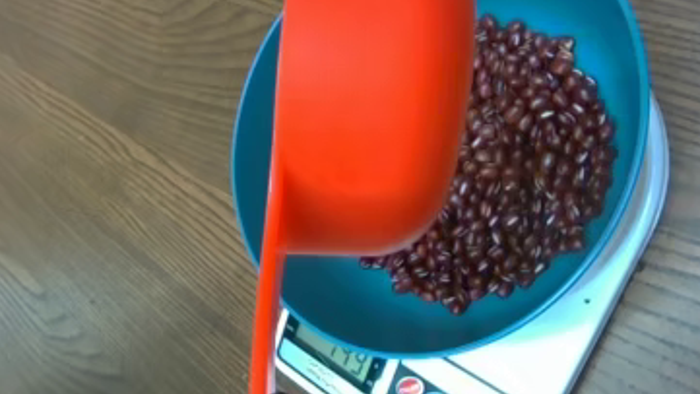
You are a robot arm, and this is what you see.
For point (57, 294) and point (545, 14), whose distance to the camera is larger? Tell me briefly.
Between point (545, 14) and point (57, 294), the one that lies farther from the camera is point (57, 294).

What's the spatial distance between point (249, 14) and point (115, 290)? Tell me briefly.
As the crow flies, point (249, 14) to point (115, 290) is 23.2 centimeters.

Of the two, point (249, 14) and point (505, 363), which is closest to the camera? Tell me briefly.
Depth-wise, of point (249, 14) and point (505, 363), the nearer is point (505, 363).

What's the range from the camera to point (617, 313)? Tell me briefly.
The camera is separated from point (617, 313) by 28.4 centimeters.

